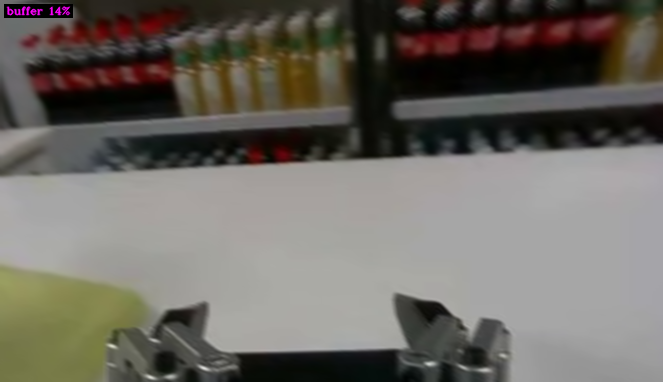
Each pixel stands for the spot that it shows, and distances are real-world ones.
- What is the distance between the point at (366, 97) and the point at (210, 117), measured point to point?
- 0.402 meters
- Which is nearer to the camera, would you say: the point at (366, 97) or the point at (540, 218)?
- Going with the point at (540, 218).
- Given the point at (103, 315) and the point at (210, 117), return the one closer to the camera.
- The point at (103, 315), I think.
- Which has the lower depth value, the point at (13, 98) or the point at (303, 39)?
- The nearer one is the point at (303, 39).
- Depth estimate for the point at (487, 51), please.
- The camera is 1.047 meters from the point at (487, 51).
